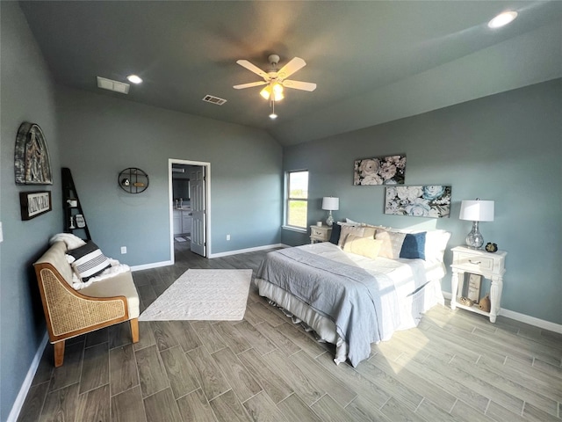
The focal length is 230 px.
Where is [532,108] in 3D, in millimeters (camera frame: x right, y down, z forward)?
(2763, -1123, 2479)

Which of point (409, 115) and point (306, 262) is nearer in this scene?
point (306, 262)

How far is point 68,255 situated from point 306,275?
251 centimetres

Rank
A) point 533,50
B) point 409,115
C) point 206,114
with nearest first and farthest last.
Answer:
1. point 533,50
2. point 409,115
3. point 206,114

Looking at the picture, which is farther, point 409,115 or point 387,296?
point 409,115

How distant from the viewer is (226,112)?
4.26 metres

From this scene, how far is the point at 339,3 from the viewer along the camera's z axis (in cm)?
177

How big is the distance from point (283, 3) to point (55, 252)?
2.89 m

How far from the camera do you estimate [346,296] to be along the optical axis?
1991 millimetres

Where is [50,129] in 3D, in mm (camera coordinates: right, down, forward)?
(-2851, -1004, 2791)

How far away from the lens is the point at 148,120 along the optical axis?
4.02m

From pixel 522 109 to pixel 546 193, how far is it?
3.19 feet

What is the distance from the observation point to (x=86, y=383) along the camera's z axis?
5.59 feet

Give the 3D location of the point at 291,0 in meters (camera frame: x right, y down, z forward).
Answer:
(0.09, -1.64, 1.76)

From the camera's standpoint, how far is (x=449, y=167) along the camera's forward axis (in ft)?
10.1

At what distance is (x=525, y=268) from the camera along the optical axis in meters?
2.56

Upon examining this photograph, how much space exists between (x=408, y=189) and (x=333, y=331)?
97.7 inches

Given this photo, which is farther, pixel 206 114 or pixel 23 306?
pixel 206 114

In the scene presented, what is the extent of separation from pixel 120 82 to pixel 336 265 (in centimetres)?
379

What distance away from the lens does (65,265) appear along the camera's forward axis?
7.05ft

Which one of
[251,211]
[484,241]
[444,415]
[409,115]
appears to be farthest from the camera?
[251,211]

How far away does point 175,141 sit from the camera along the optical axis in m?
4.30

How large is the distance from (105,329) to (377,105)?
4.55 m
